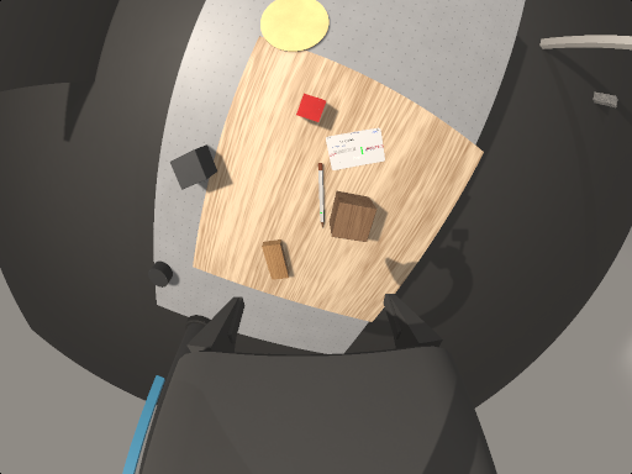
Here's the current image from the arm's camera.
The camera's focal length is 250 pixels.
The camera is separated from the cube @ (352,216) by 13.8 in.
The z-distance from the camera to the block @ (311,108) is 11.7 in.
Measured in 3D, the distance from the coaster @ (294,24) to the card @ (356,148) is 8.5 in.
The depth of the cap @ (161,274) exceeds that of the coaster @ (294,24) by 7.0 in.
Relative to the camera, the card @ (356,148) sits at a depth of 14.0 in.
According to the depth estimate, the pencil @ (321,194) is 15.1 in from the camera.
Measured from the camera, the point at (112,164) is 42.0 in away.
